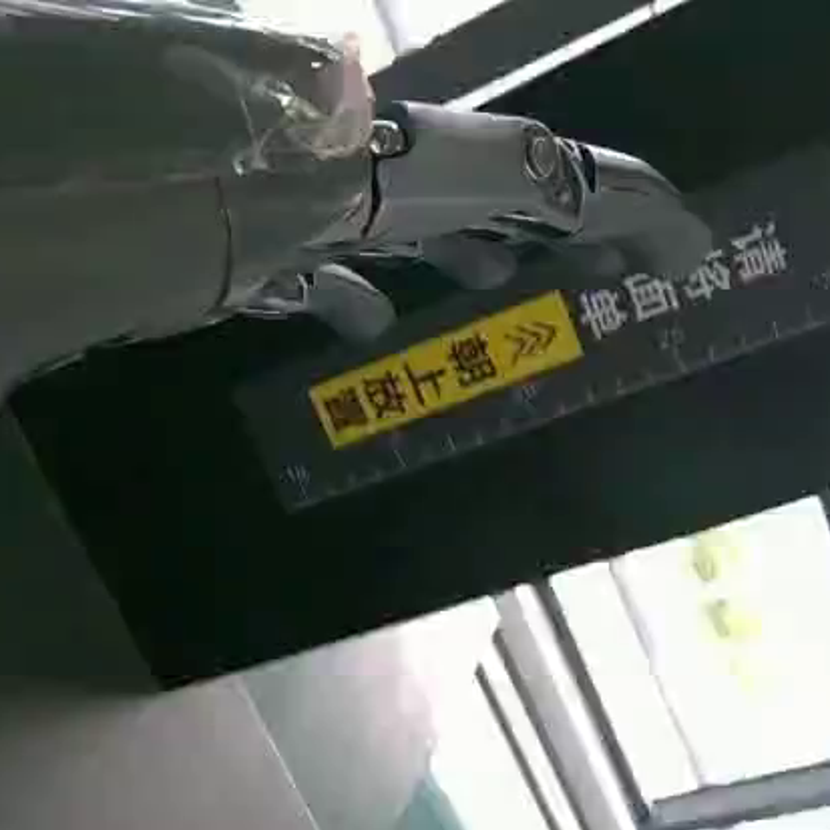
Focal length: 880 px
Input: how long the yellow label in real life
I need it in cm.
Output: Looks like 10 cm.
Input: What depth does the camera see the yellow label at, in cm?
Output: It's 29 cm away.
